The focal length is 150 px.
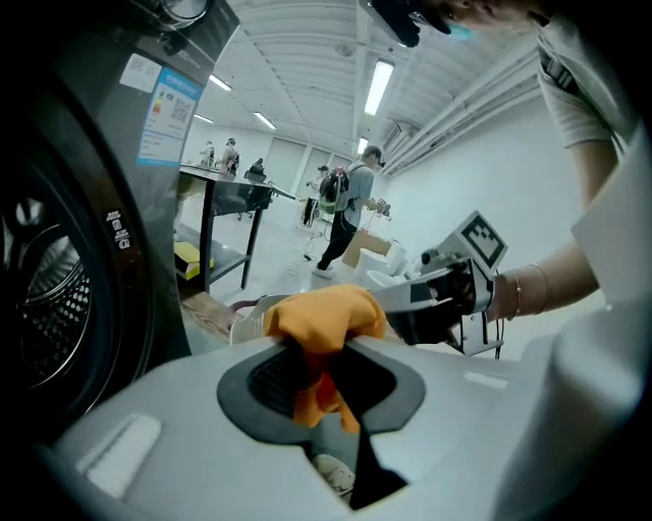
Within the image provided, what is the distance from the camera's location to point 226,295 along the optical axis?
3.519 ft

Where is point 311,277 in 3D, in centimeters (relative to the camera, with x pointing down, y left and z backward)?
(23.3, 14.8, -188.2)

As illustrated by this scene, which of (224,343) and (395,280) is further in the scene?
(395,280)

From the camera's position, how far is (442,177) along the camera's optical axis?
179.2 cm

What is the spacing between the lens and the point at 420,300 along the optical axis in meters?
0.132

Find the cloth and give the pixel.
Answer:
(326,311)

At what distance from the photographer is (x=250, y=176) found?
2.881 metres

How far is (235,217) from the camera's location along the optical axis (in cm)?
270.2

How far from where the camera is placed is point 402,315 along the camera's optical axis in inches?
5.51

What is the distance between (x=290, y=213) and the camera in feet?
10.333

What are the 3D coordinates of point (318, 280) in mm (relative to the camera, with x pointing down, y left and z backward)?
(272, 60, -1893)

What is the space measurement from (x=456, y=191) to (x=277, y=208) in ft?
10.108

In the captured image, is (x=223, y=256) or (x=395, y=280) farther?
(x=395, y=280)

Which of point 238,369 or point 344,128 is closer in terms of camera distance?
point 238,369

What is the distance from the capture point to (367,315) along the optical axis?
0.099 m

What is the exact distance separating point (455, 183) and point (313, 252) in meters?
2.331

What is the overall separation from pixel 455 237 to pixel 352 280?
2.118m

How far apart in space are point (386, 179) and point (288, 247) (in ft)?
12.968
